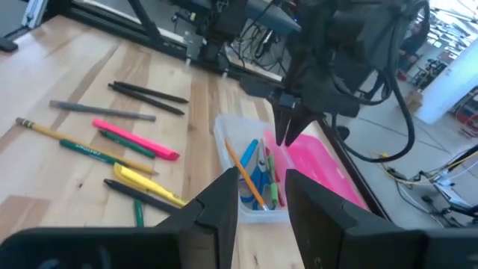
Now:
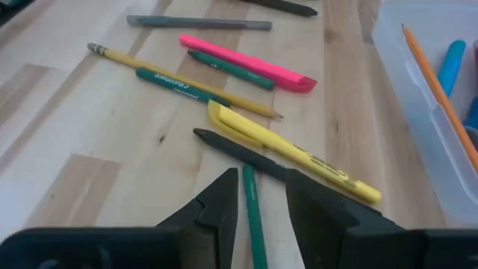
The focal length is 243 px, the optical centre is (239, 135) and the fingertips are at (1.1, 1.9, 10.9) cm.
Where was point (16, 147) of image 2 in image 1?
out of view
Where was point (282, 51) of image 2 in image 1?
[161, 135]
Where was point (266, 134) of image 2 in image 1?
[149, 183]
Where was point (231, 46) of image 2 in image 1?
[128, 129]
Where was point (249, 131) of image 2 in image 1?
[139, 181]
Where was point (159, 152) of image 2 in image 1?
[79, 193]
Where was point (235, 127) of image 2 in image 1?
[131, 179]
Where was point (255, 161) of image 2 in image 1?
[142, 197]
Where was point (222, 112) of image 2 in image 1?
[122, 170]
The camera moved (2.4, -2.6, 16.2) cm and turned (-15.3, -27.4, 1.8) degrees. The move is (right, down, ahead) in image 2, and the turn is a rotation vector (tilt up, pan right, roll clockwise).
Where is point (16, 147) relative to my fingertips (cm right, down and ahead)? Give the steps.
Same point in image 1: out of view, so can't triangulate
Depth ≈ 16.7 cm
Right of the camera ≈ -15.6 cm
Down from the camera ≈ 0.8 cm
From the fingertips = (right, down, depth) − fingertips = (-15.6, 0.8, 16.7) − (1.1, 1.9, 10.9) = (-16.7, -1.1, 5.8) cm
Between the fingers? no
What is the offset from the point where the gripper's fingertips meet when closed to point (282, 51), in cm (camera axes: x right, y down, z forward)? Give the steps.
Same point in image 1: (161, 135)
Lens distortion: small
With the camera's turn undone = (161, 135) rotated by (15.3, 27.4, -1.8) degrees = (279, 69)
Shift in y = 69 − 51 = 18 px
Pixels from centre = 69 − 135 = -66 px
Depth = (focal length × move down − pixels from centre × move ahead) ÷ shift = (243 × (-2.6) − (-66) × 16.2) ÷ 18 = (-631.8 − (-1069.2)) ÷ 18 = 437.4 ÷ 18 = 24.3 cm
Right of the camera = (x − centre x) × depth ÷ focal length = (282 − 239) × 24.3 ÷ 243 = 4.3 cm
Down from the camera = (y − centre y) × depth ÷ focal length = (51 − 135) × 24.3 ÷ 243 = -8.4 cm
From the fingertips = (right, down, depth) − fingertips = (4.3, -8.4, 24.3) − (1.1, 1.9, 10.9) = (3.2, -10.3, 13.4) cm
Between the fingers? no
